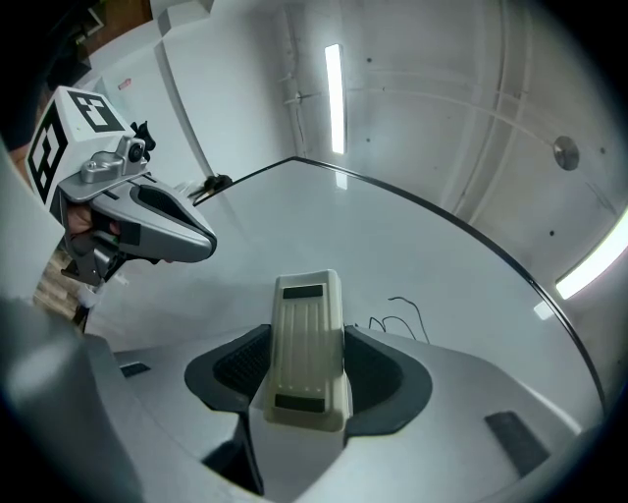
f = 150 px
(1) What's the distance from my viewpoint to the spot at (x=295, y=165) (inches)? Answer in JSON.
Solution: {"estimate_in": 14.9}
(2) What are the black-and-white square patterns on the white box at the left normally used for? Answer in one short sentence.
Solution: They are markers that let a camera track position and orientation.
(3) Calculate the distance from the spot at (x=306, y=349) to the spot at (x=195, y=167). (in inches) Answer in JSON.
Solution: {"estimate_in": 114.2}
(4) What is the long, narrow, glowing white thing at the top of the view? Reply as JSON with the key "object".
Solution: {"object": "ceiling light"}
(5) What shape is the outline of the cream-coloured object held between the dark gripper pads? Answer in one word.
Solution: Rectangular
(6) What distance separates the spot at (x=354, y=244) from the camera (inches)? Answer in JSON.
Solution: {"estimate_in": 7.0}
